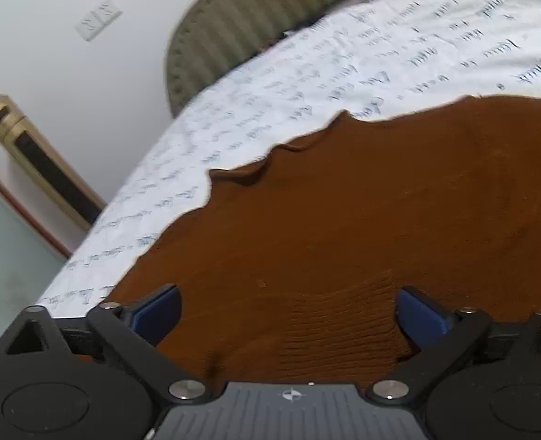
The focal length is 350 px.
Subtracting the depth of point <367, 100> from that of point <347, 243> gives -12.5 centimetres.
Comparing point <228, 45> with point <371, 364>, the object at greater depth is point <228, 45>.
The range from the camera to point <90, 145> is 121.8 centimetres.
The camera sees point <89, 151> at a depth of 122.4 centimetres.
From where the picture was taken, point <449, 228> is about 16.2 centimetres away.
